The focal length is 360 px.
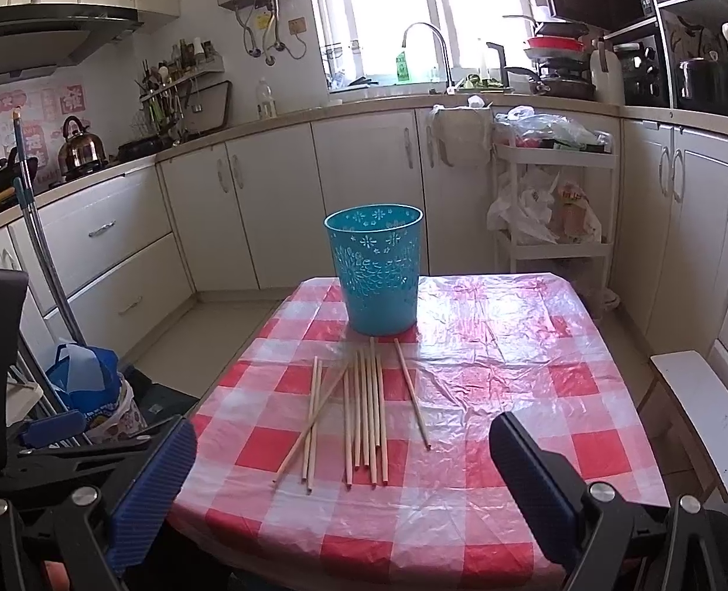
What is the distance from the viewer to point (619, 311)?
3.568ft

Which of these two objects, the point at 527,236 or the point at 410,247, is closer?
the point at 410,247

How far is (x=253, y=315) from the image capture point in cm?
150.7

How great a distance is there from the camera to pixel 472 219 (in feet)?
3.993

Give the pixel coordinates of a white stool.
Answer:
(710, 419)

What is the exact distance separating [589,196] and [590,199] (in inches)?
0.51

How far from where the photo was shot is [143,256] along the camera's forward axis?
1.312 m

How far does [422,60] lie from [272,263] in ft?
4.014

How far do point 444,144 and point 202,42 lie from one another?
1540 millimetres

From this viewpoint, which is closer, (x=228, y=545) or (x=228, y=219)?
(x=228, y=545)

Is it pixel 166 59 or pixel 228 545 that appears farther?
pixel 166 59

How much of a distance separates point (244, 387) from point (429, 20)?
1.854 meters

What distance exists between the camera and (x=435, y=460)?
30.2cm

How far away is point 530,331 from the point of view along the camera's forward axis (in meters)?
0.463

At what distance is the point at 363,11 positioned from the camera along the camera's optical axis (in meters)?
1.431

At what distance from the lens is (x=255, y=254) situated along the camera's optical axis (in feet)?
4.887

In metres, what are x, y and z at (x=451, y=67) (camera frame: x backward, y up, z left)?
(-1.463, 1.112, -0.438)

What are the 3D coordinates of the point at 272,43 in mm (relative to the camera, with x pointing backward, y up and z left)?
(-1479, 1309, 442)
